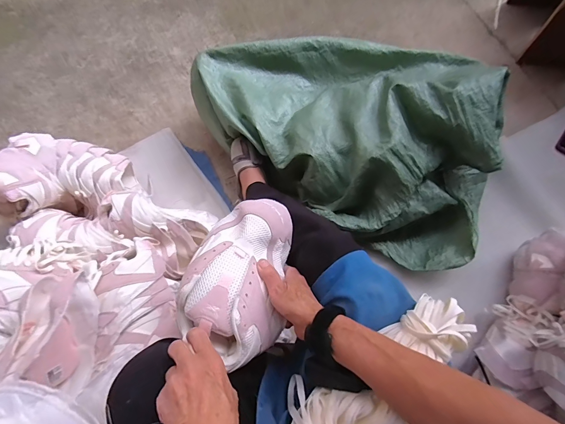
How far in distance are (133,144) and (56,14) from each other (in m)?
0.813

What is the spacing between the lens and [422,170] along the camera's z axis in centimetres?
70.0

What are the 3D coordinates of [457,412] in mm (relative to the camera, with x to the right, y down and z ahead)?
(146, 167, 255)

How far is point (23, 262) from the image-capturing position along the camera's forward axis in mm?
536

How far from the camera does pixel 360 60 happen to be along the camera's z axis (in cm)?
87.0

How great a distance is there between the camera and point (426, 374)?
0.917ft

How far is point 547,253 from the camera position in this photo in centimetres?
68.9

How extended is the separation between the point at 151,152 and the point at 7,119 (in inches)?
20.84

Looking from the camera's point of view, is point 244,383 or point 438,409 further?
point 244,383

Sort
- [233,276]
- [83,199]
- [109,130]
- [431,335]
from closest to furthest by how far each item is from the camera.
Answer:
[431,335]
[233,276]
[83,199]
[109,130]

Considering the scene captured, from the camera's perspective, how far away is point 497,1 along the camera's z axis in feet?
4.423

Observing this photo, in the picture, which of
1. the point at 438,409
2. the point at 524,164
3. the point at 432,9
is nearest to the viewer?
the point at 438,409

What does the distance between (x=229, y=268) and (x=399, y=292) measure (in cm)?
23.6

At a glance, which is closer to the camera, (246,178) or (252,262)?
(252,262)

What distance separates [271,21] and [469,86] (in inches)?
33.91

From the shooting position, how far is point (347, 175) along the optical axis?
2.443 feet

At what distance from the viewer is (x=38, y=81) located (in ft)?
3.646

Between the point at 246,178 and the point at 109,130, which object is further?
the point at 109,130

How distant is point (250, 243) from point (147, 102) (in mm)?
847

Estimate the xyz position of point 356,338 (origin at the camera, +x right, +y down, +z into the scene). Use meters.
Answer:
(0.080, 0.135, 0.330)

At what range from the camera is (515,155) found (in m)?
0.880

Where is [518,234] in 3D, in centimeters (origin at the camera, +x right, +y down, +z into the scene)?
(67.3, 6.3, 86.3)

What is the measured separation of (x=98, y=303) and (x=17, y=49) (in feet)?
4.030
